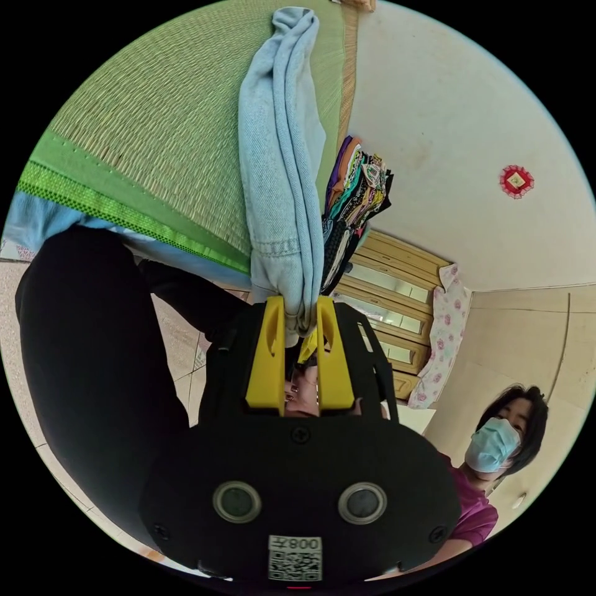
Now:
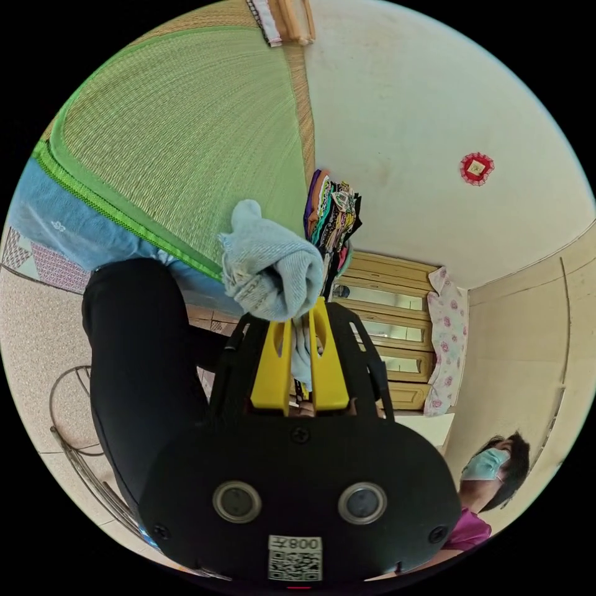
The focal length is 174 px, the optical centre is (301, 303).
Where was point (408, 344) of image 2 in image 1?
[404, 333]
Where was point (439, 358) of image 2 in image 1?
[433, 354]
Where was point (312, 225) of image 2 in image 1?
[336, 195]
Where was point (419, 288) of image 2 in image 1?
[428, 281]
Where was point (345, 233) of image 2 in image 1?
[370, 211]
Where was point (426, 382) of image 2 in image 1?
[416, 374]
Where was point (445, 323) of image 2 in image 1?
[445, 321]
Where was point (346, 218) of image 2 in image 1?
[374, 195]
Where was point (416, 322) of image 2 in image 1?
[417, 313]
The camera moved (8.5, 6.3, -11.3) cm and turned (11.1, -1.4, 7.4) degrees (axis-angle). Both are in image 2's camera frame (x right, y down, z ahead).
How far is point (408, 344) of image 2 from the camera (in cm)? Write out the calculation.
Same point in image 1: (404, 333)
Lens distortion: too large to triangulate
Depth ≈ 211.8 cm
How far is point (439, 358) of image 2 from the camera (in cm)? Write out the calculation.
Same point in image 1: (433, 354)
Lens distortion: too large to triangulate
Depth ≈ 185.2 cm
